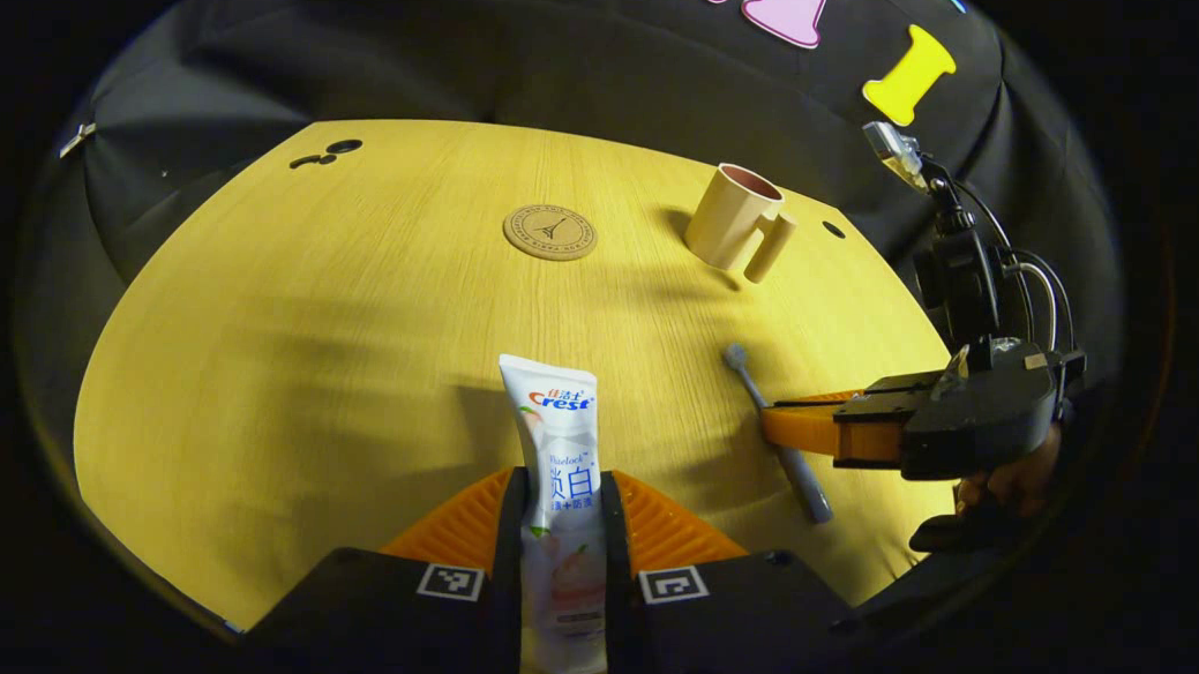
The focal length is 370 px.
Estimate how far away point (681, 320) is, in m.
0.294
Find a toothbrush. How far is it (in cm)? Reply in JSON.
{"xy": [800, 479], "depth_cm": 20.1}
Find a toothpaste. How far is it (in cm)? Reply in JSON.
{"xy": [561, 467], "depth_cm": 12.5}
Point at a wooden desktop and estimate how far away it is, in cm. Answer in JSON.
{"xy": [291, 353], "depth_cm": 19.8}
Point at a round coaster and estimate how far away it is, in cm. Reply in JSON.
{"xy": [548, 232], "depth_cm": 33.2}
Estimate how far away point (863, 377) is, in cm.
29.5
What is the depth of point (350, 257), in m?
0.265
